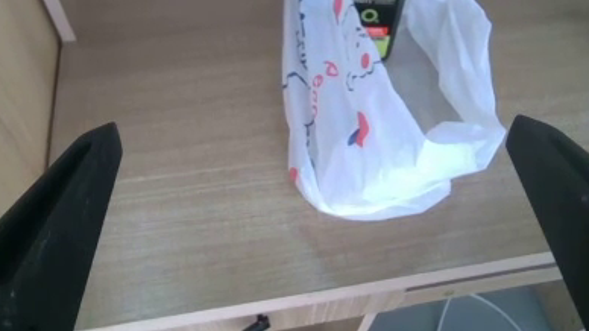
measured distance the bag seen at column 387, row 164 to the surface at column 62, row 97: 345 millimeters
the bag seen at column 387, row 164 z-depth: 329 millimeters
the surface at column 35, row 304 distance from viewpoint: 83 millimeters
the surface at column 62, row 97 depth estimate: 492 millimeters
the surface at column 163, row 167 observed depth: 451 millimeters
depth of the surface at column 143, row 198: 433 millimeters
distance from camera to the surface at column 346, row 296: 413 millimeters
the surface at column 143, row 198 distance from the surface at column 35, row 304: 362 millimeters
